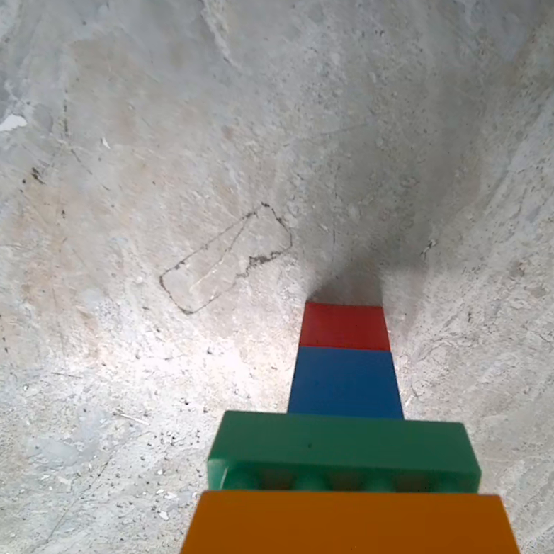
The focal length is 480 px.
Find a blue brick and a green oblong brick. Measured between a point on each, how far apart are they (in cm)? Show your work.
Blue brick: pixel (344, 382), depth ≈ 14.8 cm
Green oblong brick: pixel (287, 450), depth ≈ 11.2 cm
Difference across the image ≈ 1.8 cm
Depth difference = 14.8 - 11.2 = 3.6 cm
Total distance = √(difference across the image² + depth difference²) = √(1.8² + 3.6²) = 4.0 cm
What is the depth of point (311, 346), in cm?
16.5
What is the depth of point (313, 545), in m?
0.088
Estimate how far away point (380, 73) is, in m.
0.163
